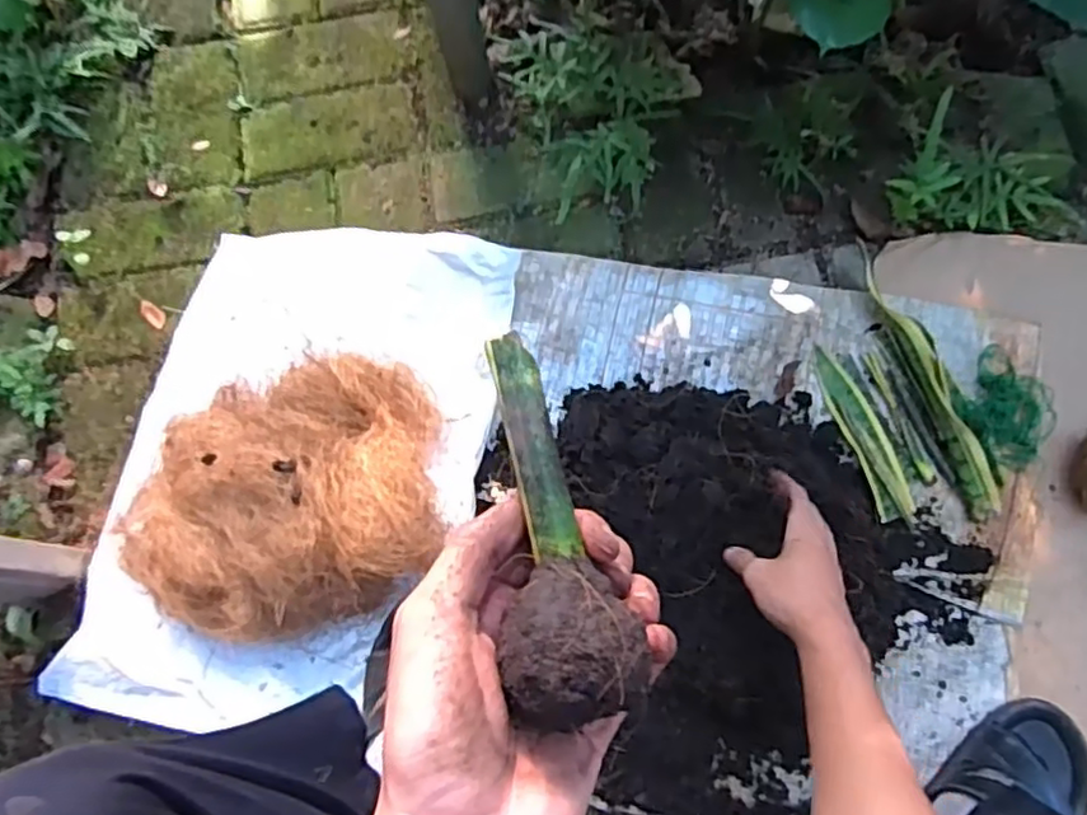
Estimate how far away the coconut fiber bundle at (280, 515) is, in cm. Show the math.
Endpoints: (115, 528), (445, 526)
Actual span ≈ 30.5 cm
Apparent span = √((445 - 115)² + (528 - 526)²) = 330 px
Focal length ≈ 790 px
Distance from the camera = focal length × actual span / apparent span = 790 × 30.5 / 330 = 73.0 cm
